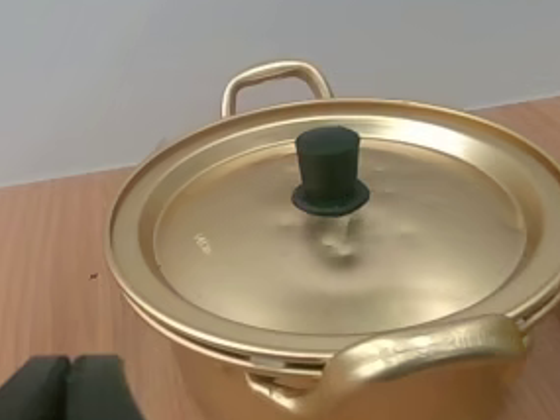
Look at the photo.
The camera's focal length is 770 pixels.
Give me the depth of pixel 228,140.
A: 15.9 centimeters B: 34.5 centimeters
B
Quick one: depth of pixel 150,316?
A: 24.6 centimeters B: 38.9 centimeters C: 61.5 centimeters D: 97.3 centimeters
A
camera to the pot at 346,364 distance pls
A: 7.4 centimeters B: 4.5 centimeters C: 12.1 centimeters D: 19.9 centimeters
D
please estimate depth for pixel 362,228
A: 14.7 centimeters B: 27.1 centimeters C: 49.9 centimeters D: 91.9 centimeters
B
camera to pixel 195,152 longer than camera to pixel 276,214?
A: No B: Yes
B
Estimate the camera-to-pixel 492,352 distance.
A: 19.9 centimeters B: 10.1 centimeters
A
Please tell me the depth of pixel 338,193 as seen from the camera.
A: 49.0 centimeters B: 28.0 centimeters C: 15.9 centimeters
B
